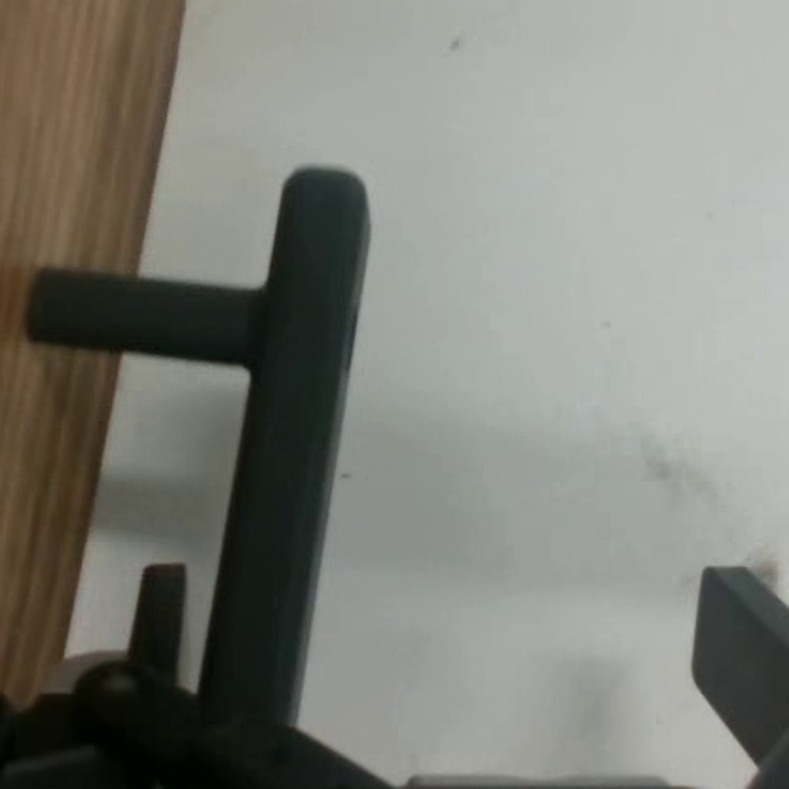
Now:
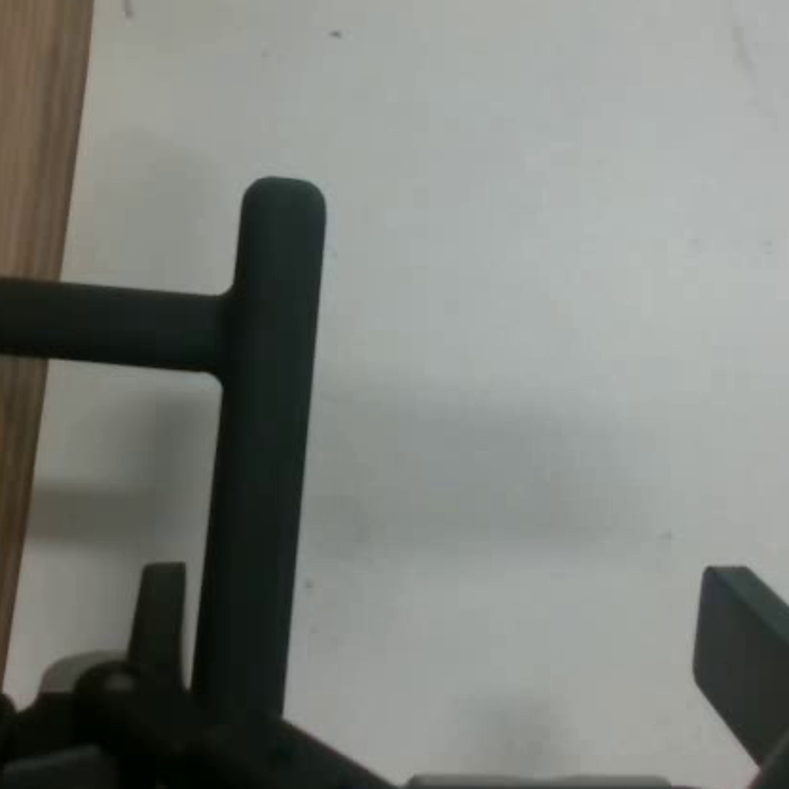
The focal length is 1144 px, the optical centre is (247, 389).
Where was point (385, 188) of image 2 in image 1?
out of view
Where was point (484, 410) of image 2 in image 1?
out of view
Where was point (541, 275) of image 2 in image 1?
out of view
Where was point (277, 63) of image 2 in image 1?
out of view
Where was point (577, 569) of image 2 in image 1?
out of view
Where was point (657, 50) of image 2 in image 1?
out of view
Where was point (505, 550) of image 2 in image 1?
out of view
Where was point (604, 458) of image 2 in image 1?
out of view
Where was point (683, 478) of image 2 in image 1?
out of view
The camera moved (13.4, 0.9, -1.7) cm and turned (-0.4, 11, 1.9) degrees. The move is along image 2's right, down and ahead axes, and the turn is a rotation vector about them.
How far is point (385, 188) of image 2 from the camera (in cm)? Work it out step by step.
Same point in image 1: out of view, so can't triangulate
Depth ~ 28.0 cm
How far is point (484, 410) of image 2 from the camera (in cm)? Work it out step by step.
Same point in image 1: out of view, so can't triangulate
Depth ~ 26.8 cm
